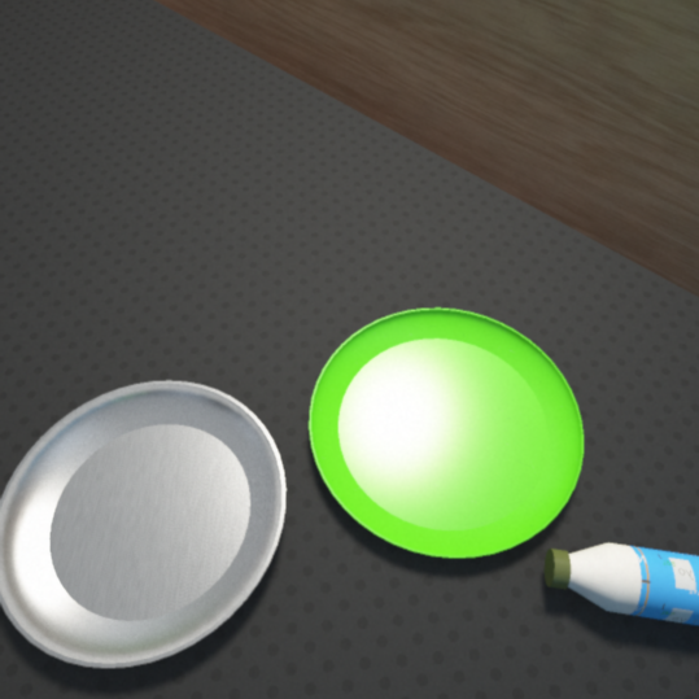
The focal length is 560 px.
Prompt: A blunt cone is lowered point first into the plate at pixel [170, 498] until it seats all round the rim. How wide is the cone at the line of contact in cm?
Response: 24.3 cm

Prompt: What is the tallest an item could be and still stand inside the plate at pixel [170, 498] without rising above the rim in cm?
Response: 2.5 cm

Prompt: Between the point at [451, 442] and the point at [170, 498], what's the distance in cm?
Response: 27.0 cm

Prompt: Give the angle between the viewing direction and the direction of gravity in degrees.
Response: 33°

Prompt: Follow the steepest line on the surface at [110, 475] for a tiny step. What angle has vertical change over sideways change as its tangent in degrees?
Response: 0°

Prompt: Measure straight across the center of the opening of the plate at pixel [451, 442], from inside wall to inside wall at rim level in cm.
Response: 26.0 cm

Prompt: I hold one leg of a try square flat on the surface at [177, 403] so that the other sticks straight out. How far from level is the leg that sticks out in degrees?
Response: 60°

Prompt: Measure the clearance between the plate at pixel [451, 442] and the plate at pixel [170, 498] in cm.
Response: 3.1 cm

